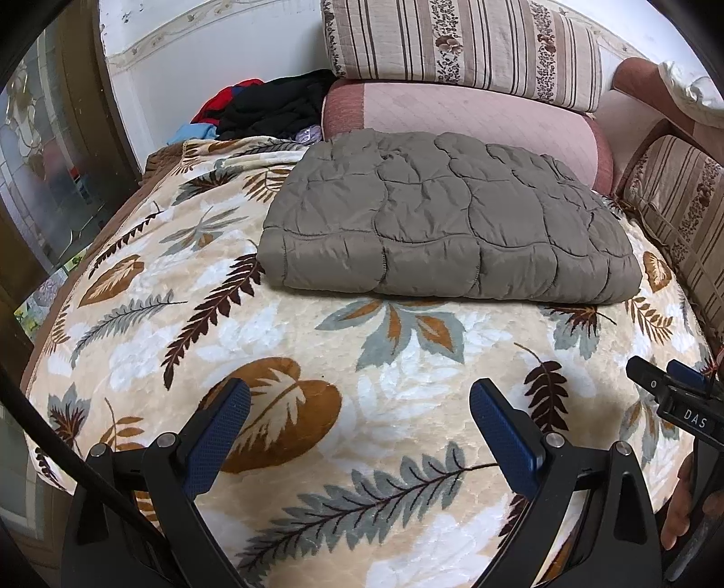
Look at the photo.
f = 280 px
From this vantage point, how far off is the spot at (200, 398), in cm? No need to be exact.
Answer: 24 centimetres
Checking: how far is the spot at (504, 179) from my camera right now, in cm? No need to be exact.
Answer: 29 centimetres
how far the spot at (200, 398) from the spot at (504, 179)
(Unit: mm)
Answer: 427 millimetres
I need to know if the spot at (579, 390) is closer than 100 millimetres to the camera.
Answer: nope
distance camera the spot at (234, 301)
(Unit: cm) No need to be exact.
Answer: 31 centimetres
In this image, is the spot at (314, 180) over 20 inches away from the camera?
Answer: nope
